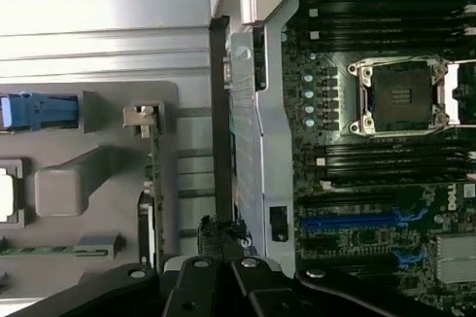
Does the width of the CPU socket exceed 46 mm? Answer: yep
